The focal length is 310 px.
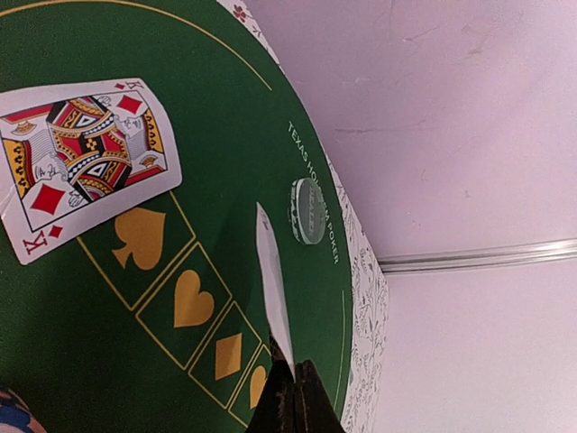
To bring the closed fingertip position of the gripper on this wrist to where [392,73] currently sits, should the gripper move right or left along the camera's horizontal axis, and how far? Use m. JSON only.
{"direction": "right", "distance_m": 0.119}

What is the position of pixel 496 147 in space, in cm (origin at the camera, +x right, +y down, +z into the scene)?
(29.2, -9.5, 36.0)

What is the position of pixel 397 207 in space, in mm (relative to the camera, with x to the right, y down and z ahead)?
(184, -13, 508)

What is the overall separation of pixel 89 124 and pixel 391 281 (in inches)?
25.19

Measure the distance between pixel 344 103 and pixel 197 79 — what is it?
245 mm

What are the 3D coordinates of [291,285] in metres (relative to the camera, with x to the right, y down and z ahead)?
(0.001, 0.057, 0.245)

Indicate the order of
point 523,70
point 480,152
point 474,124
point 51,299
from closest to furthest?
point 51,299, point 523,70, point 474,124, point 480,152

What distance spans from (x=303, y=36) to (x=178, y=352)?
0.325 m

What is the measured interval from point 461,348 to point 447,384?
7.4 centimetres

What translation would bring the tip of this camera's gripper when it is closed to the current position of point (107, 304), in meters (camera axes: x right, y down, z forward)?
(-0.075, -0.016, 0.013)

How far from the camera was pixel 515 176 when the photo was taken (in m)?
0.387

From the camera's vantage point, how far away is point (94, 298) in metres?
0.102

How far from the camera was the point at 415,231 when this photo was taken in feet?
1.813

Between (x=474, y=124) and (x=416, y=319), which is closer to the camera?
(x=474, y=124)

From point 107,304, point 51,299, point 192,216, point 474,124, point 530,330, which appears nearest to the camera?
point 51,299

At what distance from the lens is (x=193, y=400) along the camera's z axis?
137 millimetres

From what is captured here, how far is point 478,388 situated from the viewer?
422 mm

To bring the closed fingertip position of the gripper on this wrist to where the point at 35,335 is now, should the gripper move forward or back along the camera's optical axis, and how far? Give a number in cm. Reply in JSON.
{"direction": "back", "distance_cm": 1.7}

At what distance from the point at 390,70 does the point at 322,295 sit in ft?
0.862

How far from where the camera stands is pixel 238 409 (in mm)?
166

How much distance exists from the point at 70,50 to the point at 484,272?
0.696 metres

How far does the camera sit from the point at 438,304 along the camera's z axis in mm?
557

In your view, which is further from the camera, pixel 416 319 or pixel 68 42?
pixel 416 319

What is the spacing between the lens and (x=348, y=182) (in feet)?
1.594

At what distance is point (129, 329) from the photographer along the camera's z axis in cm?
11.4

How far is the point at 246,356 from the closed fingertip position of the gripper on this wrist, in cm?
10.1
